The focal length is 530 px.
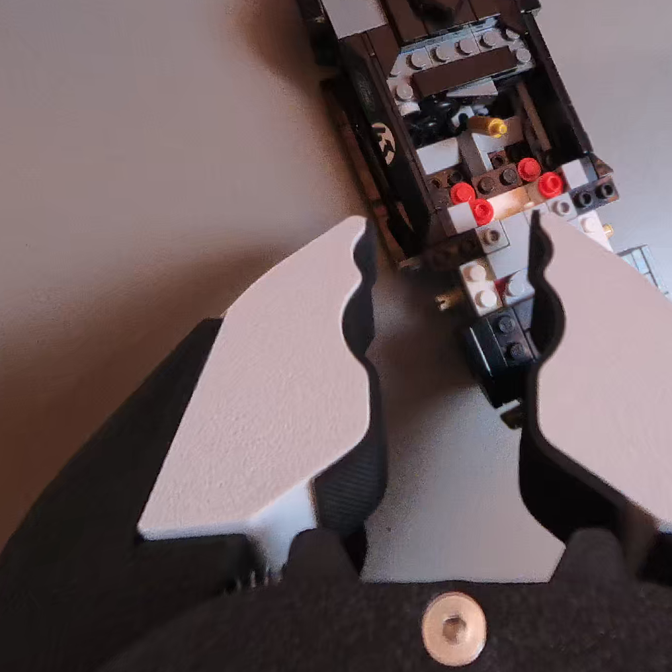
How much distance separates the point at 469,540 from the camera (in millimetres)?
169

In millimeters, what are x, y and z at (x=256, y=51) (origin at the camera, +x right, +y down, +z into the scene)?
(-24, -94, 172)

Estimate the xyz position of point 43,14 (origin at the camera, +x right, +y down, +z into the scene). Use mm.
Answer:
(-86, -100, 173)

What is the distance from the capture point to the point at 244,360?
0.09 metres

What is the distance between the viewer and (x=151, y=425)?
0.275 ft

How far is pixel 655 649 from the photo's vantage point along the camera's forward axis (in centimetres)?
4.8

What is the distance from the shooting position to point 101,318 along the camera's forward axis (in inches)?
6.76

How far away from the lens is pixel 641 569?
6.4cm

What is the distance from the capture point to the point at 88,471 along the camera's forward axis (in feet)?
0.26

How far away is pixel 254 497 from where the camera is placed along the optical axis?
2.85 inches

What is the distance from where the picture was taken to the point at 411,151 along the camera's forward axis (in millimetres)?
143
